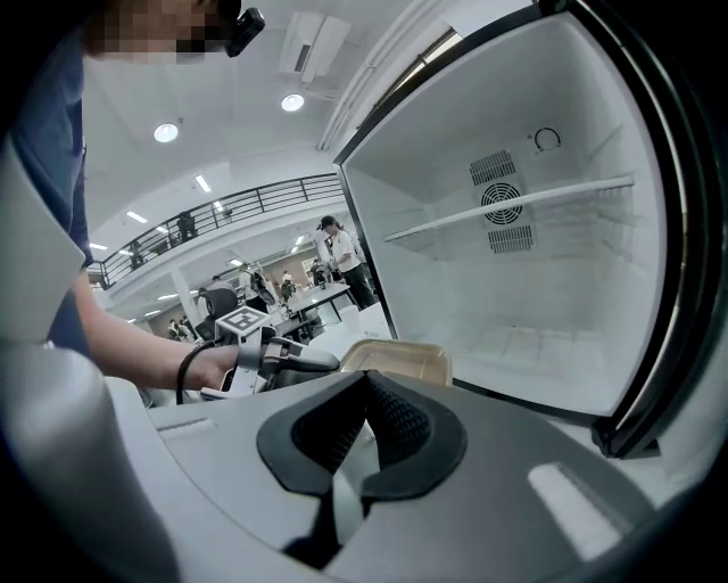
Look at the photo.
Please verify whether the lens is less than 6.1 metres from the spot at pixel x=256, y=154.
yes
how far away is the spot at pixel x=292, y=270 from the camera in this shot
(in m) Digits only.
5.34
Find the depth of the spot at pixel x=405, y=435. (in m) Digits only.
0.07
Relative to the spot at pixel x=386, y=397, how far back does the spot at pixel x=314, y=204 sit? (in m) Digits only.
4.31
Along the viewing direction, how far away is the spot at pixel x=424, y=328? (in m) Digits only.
0.39
